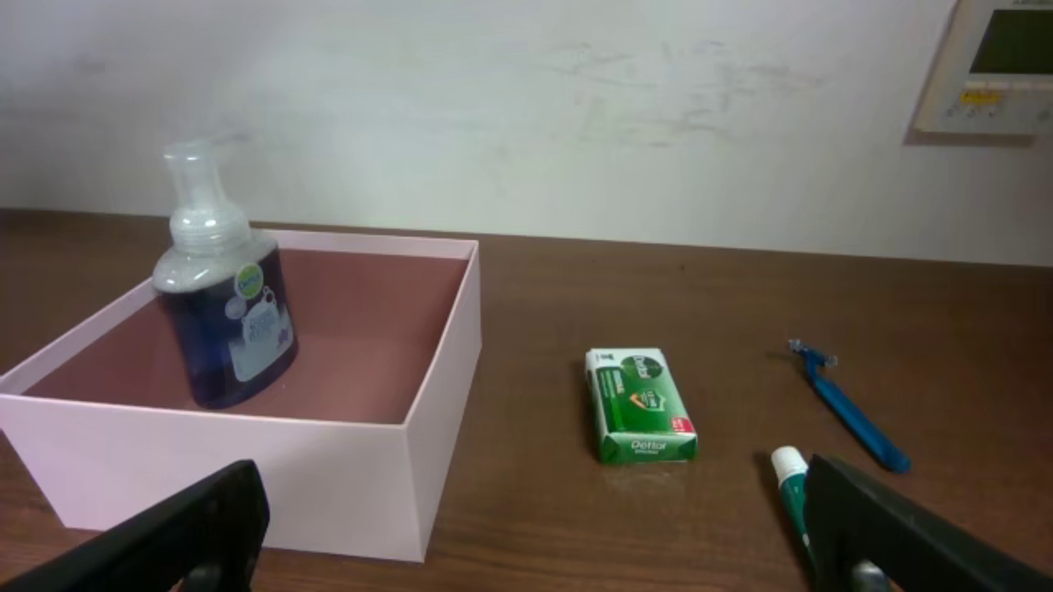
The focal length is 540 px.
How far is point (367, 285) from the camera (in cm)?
40.5
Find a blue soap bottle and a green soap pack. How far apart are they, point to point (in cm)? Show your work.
Blue soap bottle: at (218, 272), depth ≈ 31.8 cm
Green soap pack: at (645, 426), depth ≈ 31.5 cm
Gap in the image plane ≈ 27.1 cm
Depth gap = 31.8 − 31.5 = 0.3 cm
Distance = √(gap in the image plane² + depth gap²) = √(27.1² + 0.3²) = 27.1 cm
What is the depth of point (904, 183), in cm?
56.2
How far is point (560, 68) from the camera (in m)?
0.541
